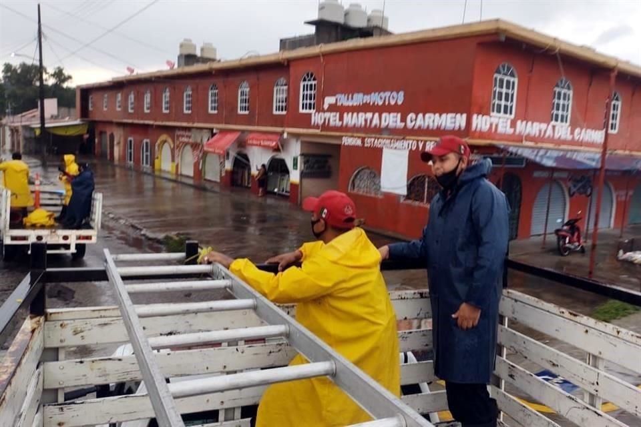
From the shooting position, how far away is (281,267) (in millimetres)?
3188

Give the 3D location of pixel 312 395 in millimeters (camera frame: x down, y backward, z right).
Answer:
(835, -2508, -38)

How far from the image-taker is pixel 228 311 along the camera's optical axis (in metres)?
3.21

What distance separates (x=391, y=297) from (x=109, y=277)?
1636 millimetres

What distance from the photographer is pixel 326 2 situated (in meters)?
21.4

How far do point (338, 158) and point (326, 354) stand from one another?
19088mm

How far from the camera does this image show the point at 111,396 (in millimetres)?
3080

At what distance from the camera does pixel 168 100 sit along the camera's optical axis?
29.8m

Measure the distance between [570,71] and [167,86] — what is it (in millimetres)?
21250

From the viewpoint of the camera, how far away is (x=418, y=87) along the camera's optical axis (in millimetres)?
14680

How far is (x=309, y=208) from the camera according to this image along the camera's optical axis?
292cm

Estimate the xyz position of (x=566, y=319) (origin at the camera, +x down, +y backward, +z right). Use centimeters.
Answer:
(59, -306, 137)

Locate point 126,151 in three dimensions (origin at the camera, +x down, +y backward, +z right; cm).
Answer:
(-410, -3641, -1287)

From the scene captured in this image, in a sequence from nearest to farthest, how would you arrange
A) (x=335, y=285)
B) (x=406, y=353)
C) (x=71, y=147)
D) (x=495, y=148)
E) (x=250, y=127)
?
1. (x=335, y=285)
2. (x=406, y=353)
3. (x=495, y=148)
4. (x=250, y=127)
5. (x=71, y=147)

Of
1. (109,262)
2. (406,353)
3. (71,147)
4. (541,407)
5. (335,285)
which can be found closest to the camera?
(335,285)

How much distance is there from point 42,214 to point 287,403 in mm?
9895

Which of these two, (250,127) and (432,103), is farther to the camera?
(250,127)

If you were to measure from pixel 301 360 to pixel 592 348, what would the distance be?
156 centimetres

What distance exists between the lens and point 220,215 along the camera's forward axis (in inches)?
689

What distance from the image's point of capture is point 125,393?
3.50m

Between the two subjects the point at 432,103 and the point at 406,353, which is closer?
the point at 406,353

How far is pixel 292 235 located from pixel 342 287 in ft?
39.8

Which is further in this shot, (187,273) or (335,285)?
(187,273)
